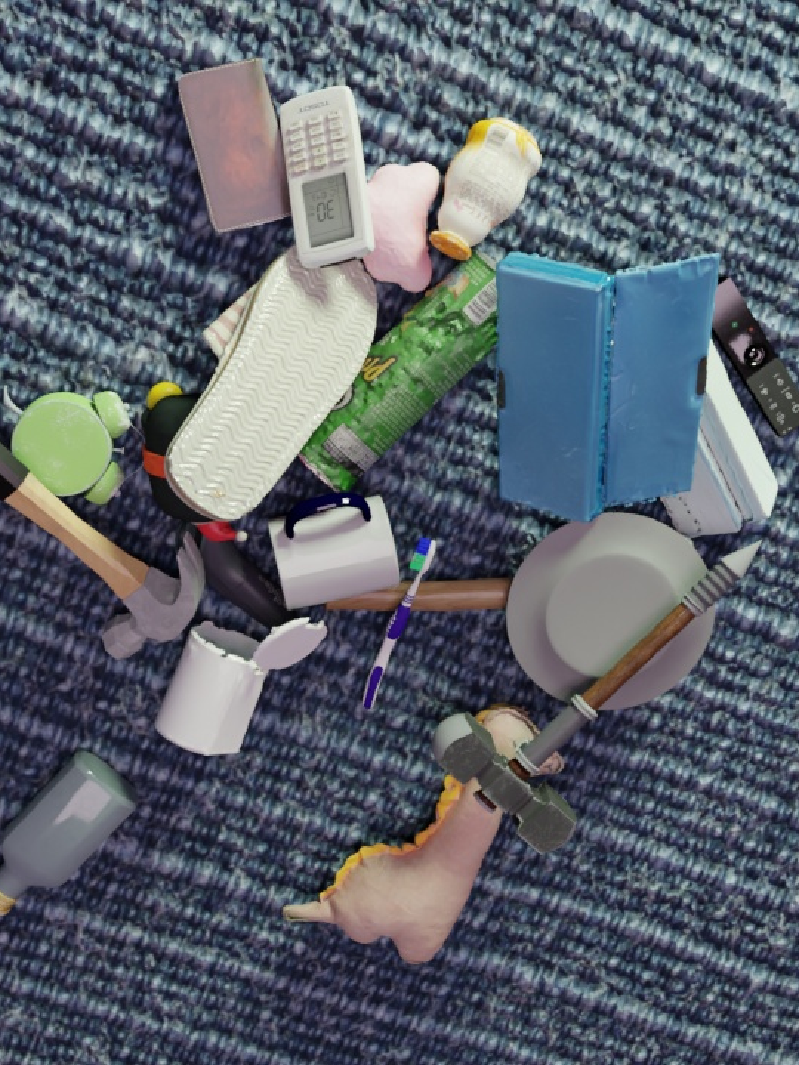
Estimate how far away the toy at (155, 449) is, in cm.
109.7
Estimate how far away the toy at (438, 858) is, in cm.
122.7
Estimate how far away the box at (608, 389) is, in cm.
107.2
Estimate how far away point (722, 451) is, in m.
1.115
